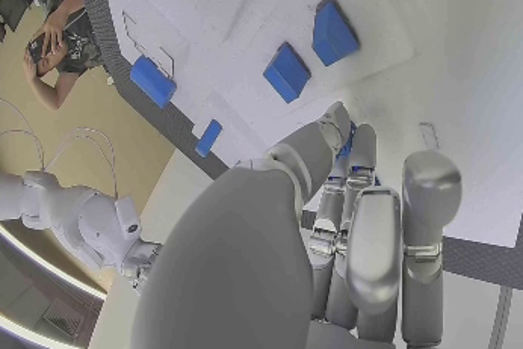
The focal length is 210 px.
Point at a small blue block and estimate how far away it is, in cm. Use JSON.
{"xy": [284, 71], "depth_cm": 10.3}
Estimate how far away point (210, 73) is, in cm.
17.5
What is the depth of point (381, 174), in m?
0.16
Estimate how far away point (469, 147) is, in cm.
9.1
